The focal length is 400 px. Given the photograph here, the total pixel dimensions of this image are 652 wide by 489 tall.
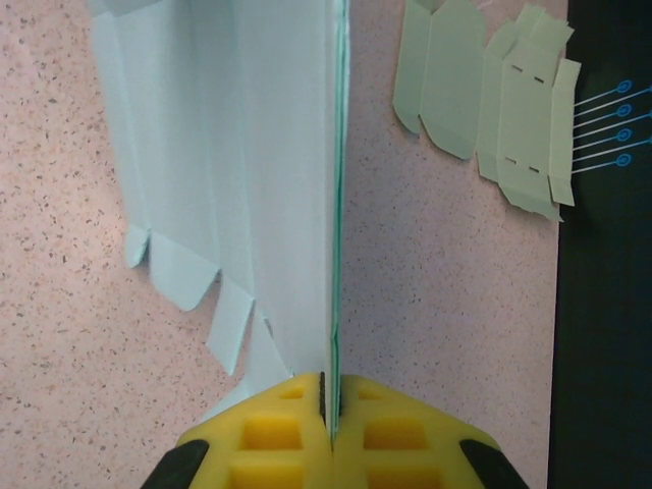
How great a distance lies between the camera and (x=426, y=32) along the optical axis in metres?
0.50

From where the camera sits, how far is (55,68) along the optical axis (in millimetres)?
312

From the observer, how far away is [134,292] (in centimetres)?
32.5

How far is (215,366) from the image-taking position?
349 millimetres

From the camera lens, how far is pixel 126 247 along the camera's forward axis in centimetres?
32.1

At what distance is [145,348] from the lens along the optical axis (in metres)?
0.33

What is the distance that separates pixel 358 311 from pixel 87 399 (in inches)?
9.92

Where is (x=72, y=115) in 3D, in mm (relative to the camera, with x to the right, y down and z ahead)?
(-203, -106, 314)

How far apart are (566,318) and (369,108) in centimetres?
40.6

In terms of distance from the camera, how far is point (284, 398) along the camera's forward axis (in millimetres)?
77

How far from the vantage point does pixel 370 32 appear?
18.20 inches

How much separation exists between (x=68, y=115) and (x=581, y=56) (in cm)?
70.8

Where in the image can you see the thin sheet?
(233,153)

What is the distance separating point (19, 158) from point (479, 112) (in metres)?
0.51

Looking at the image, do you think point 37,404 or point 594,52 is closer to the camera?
point 37,404

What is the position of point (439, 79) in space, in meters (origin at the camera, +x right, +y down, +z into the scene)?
(0.143, -0.215, 0.505)

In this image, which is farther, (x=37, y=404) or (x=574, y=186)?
(x=574, y=186)
